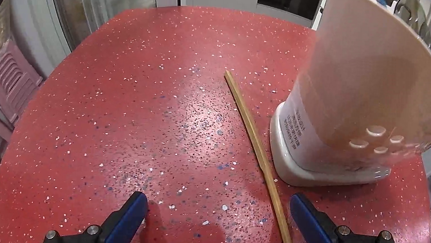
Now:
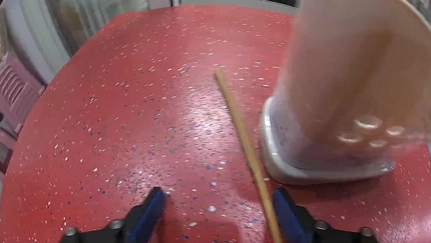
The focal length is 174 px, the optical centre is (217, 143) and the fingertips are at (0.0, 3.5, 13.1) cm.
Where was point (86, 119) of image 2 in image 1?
[91, 112]
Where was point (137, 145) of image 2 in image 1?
[147, 142]
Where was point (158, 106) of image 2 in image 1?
[169, 103]
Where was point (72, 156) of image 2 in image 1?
[75, 150]
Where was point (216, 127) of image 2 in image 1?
[227, 128]
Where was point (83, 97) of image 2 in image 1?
[88, 90]
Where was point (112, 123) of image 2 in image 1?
[120, 118]
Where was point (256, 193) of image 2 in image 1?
[266, 193]
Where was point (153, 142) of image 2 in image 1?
[164, 139]
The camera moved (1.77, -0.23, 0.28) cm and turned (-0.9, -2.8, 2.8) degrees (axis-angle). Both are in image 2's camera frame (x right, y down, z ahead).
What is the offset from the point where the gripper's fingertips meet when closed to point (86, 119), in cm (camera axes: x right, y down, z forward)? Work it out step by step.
Same point in image 1: (91, 112)
Lens distortion: too large to triangulate
Depth by eye ≈ 16.0 cm
Right of the camera ≈ -15.3 cm
Down from the camera ≈ -2.8 cm
Offset = (right, down, depth) − fingertips = (-15.3, -2.8, 16.0) − (0.0, 3.5, 13.1) = (-15.3, -6.3, 2.9) cm
Between the fingers? no
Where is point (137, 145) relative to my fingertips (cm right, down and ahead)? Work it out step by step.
Same point in image 1: (147, 142)
Lens distortion: too large to triangulate
Depth by eye ≈ 14.5 cm
Right of the camera ≈ -7.2 cm
Down from the camera ≈ 0.2 cm
Offset = (right, down, depth) − fingertips = (-7.2, 0.2, 14.5) − (0.0, 3.5, 13.1) = (-7.2, -3.3, 1.4) cm
Between the fingers? no
